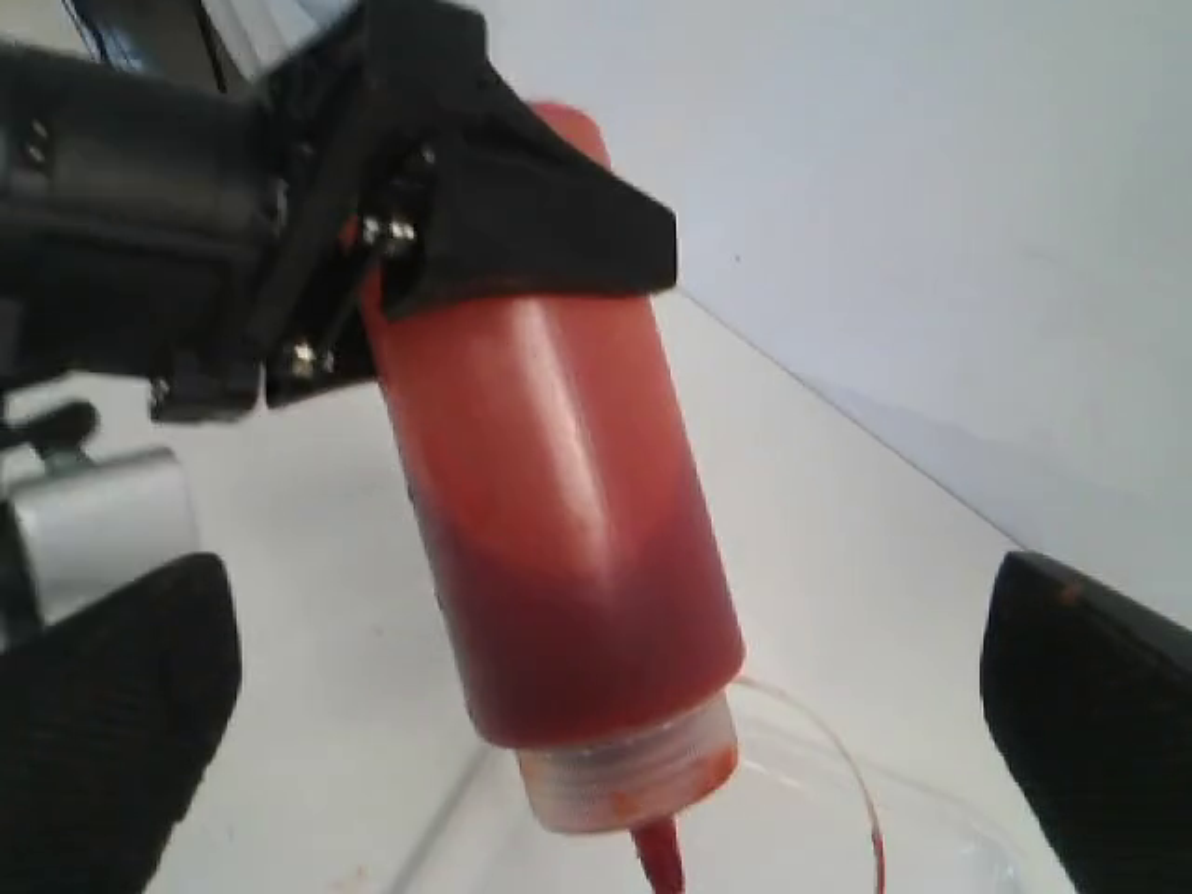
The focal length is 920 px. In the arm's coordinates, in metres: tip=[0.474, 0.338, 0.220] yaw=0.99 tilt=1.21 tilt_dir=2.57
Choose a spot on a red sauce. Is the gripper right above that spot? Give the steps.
Red sauce: at (587, 654)
Spot straight below the gripper: (606, 836)
Offset right in the picture ≈ -0.003 m
Offset up in the picture ≈ 0.021 m
Picture right, in the arm's axes = (cos(yaw), sin(yaw)) = (cos(0.99), sin(0.99)) = (0.549, 0.836)
Picture up, in the arm's axes = (-sin(yaw), cos(yaw)) = (-0.836, 0.549)
Move = offset right × picture right + offset up × picture up = -0.003 × (0.549, 0.836) + 0.021 × (-0.836, 0.549) = (-0.019, 0.009) m
Target = tip + move = (0.474, 0.338) + (-0.019, 0.009) = (0.455, 0.347) m
Length of the move = √((-0.019)² + 0.009²) = 0.021 m
Lined up (within 0.02 m)? 0.021 ≥ 0.02, so no
